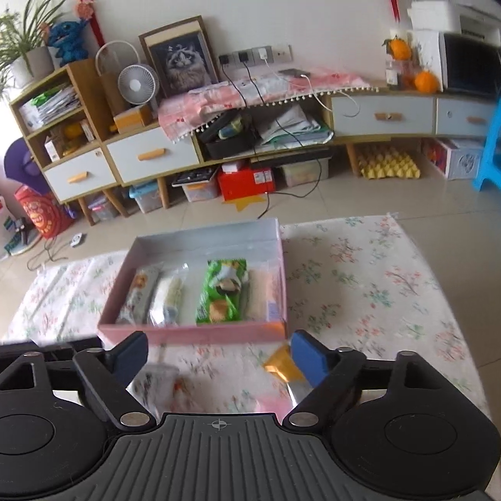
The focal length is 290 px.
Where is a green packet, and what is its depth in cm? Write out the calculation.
Location: (224, 277)
Edge pixels: (202, 289), (240, 294)
Size in pixels = √((240 − 202)² + (294 − 289)²) = 38 px
Real size ≈ 4.7 cm
Depth = focal length × real size ÷ size in pixels = 290 × 4.7 ÷ 38 = 35.9 cm
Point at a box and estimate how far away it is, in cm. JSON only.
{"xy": [253, 241], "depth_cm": 46.2}
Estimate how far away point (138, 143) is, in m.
1.03
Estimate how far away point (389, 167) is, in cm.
103.0
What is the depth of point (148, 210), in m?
1.30
